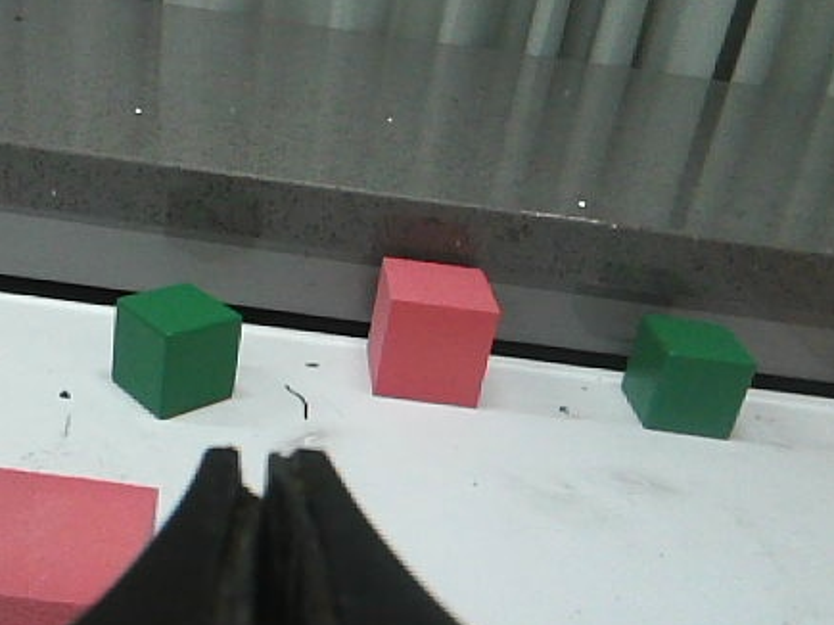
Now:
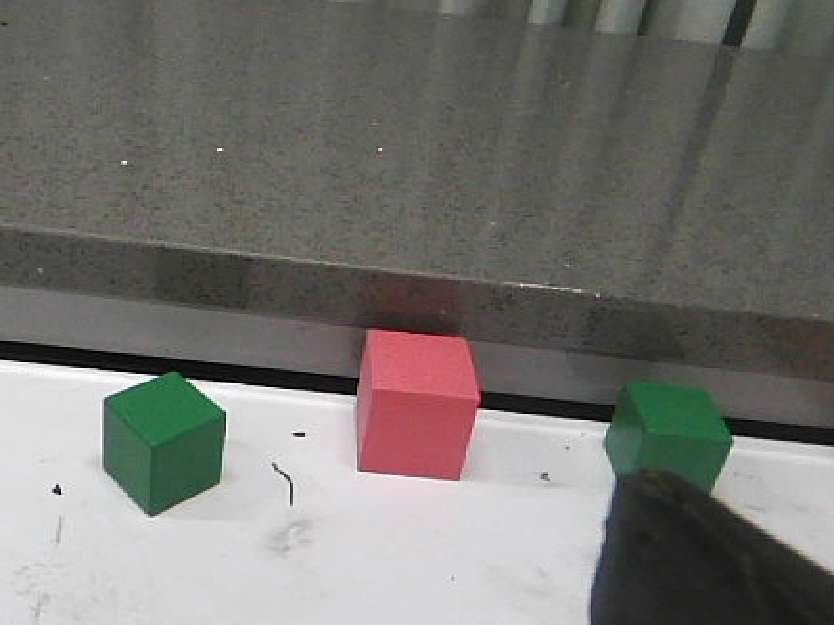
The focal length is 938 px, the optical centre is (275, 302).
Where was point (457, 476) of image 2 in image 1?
[474, 404]
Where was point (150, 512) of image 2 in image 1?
[161, 416]
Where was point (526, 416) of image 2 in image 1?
[540, 363]
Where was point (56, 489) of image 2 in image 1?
[64, 394]
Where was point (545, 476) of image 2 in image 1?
[564, 409]
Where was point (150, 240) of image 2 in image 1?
[166, 163]
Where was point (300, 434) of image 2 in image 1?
[313, 364]
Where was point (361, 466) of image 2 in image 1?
[376, 391]
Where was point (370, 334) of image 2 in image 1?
[386, 262]
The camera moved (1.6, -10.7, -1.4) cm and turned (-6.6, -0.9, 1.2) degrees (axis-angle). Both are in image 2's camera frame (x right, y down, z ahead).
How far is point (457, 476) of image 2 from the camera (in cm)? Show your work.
In image 1: (474, 404)
Lens distortion: small
Without the rotation = (474, 404) rotated by (6.6, 0.9, -1.2) degrees = (489, 291)
Shift in y = 291 - 476 = -185 px
Pixels from centre = 291 - 302 = -11 px
Depth = (focal length * move down - pixels from centre * move ahead) / shift = (938 * (-10.7) - (-11) * (-1.4)) / (-185) = (-10036.6 - 15.4) / (-185) = -10052 / (-185) = 54.3 cm
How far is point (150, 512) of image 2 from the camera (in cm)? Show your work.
In image 1: (161, 416)
Lens distortion: small
Without the rotation = (161, 416) rotated by (6.6, 0.9, -1.2) degrees = (178, 309)
Shift in y = 309 - 512 = -203 px
Pixels from centre = 309 - 302 = 7 px
Depth = (focal length * move down - pixels from centre * move ahead) / shift = (938 * (-10.7) - 7 * (-1.4)) / (-203) = (-10036.6 - (-9.8)) / (-203) = -10026.8 / (-203) = 49.4 cm
